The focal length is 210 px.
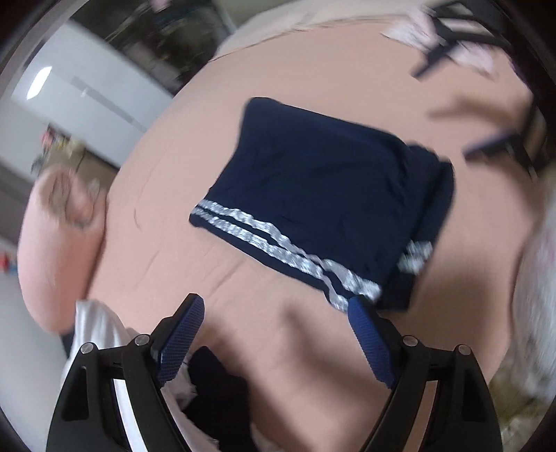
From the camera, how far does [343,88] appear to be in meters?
0.264

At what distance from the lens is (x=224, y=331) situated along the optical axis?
8.61 inches

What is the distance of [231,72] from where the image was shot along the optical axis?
1.981ft

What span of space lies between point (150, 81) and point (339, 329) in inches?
85.31

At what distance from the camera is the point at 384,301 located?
0.474ft

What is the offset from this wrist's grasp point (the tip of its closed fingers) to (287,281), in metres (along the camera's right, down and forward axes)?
(0.012, 0.009, 0.071)

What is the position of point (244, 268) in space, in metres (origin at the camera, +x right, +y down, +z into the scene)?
(-0.033, 0.036, 0.235)

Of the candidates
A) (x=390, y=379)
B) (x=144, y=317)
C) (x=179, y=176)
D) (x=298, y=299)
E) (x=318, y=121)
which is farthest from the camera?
(x=179, y=176)

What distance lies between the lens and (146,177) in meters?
0.585

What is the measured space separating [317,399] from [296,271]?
0.405 feet

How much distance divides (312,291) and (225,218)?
0.149 metres

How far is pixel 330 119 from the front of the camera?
0.217 m

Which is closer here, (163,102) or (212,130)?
(212,130)

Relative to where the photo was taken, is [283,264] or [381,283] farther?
[283,264]

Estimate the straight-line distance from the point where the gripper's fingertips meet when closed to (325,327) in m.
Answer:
0.071

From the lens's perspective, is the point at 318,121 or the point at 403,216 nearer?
the point at 403,216

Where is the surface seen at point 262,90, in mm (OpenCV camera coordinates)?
(-26, -326, 393)

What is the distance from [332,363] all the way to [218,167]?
0.333m

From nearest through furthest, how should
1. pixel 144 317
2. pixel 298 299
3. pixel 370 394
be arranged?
pixel 370 394, pixel 298 299, pixel 144 317

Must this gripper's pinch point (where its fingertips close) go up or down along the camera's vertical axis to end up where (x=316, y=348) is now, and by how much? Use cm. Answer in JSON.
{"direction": "down", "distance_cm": 6.2}

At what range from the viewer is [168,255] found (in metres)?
0.335

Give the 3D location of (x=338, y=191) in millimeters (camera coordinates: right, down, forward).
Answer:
(63, -45, 199)

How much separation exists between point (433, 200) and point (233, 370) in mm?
258

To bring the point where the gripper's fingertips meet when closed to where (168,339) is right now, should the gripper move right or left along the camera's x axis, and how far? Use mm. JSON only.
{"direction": "left", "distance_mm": 44}

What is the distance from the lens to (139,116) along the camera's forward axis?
1.380 metres

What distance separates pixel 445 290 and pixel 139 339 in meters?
0.198

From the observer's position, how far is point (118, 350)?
0.062 m
